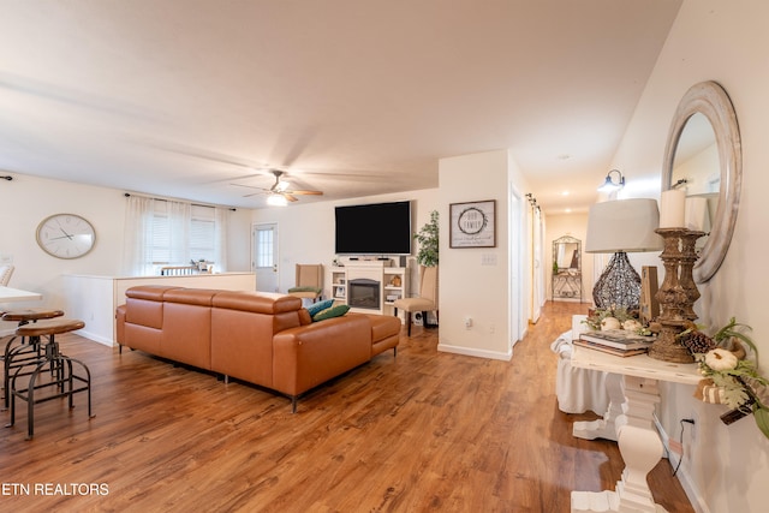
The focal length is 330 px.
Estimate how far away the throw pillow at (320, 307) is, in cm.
302.2
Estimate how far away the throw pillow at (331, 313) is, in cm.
298.6
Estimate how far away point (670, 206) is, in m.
1.388
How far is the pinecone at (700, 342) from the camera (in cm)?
129.3
